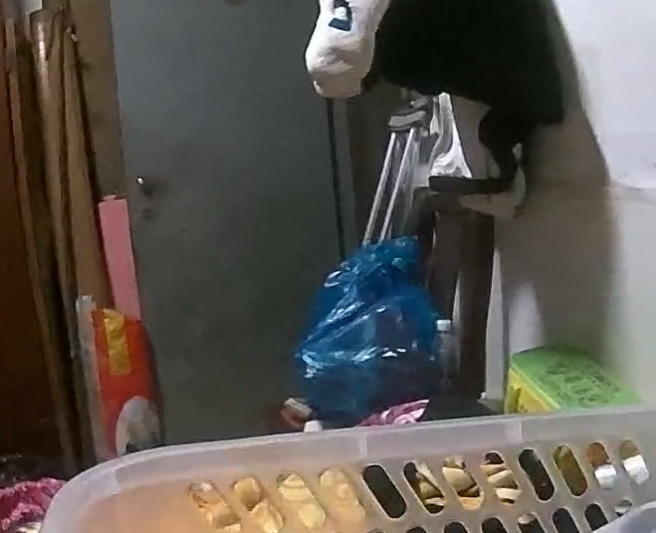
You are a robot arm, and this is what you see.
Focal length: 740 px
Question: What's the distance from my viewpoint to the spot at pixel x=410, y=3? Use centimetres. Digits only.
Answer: 115

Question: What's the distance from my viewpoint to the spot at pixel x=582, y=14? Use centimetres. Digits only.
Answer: 119

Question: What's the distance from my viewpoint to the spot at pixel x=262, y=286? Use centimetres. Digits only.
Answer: 259

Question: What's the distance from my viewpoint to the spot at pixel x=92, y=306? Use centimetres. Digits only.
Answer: 234

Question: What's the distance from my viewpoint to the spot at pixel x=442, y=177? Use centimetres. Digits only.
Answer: 143

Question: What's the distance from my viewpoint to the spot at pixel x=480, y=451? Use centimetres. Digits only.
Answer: 27

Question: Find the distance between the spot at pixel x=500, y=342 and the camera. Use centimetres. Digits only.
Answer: 160

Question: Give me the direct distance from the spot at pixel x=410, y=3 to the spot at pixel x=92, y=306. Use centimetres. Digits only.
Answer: 158

